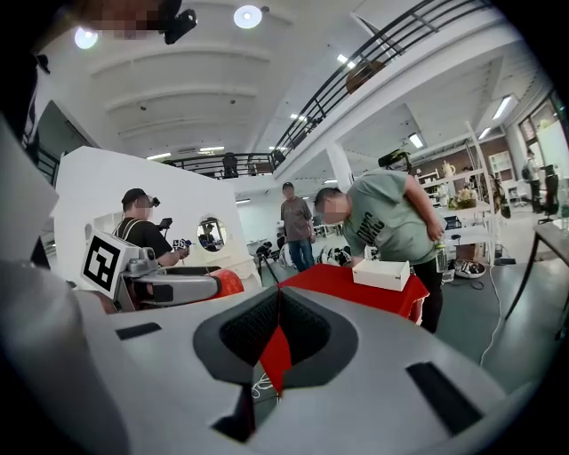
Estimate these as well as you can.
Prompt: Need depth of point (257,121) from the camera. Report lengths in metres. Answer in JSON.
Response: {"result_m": 4.31}

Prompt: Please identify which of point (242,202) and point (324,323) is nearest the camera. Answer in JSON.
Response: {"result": "point (324,323)"}

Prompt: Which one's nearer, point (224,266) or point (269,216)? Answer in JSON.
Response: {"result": "point (224,266)"}

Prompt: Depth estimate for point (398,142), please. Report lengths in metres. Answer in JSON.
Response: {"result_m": 2.65}

